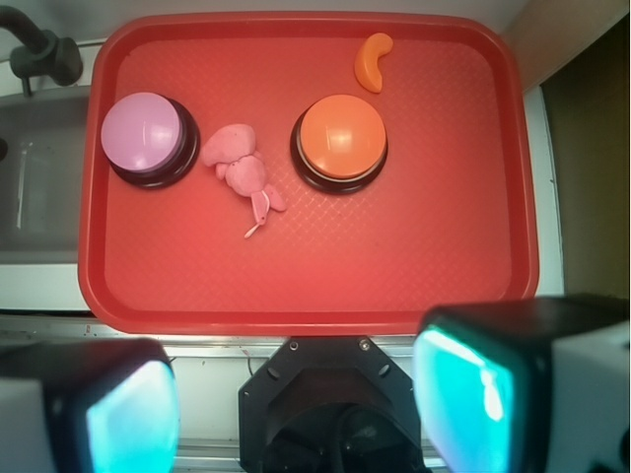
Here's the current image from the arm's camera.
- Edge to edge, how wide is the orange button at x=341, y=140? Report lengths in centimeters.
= 7.4
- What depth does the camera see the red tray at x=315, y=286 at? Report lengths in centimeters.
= 28.6
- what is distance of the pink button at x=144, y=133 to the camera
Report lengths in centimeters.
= 26.5
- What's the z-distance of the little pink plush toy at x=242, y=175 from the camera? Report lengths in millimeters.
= 263
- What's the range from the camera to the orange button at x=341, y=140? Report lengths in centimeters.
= 26.6
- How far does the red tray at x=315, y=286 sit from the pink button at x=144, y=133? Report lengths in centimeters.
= 19.4
